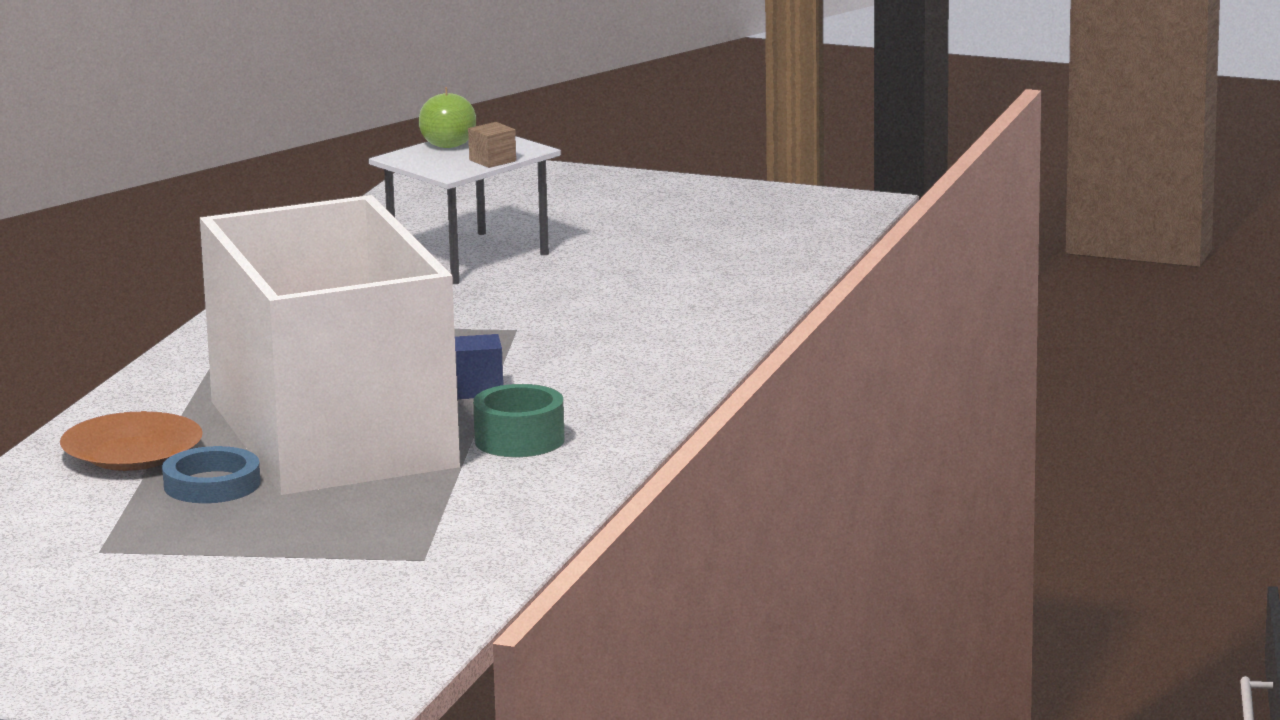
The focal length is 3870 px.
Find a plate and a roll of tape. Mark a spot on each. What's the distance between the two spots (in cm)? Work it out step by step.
Plate: pixel (131, 439), depth ≈ 427.2 cm
Roll of tape: pixel (211, 486), depth ≈ 409.9 cm
Offset across the image ≈ 11.7 cm
Depth offset = 427.2 − 409.9 = 17.3 cm
Straight-line distance = √(offset across the image² + depth offset²) = √(11.7² + 17.3²) = 20.9 cm
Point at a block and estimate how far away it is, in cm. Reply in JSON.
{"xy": [492, 144], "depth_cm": 472.9}
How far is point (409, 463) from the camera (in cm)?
416.4
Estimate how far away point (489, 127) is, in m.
4.753
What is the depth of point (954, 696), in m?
4.851
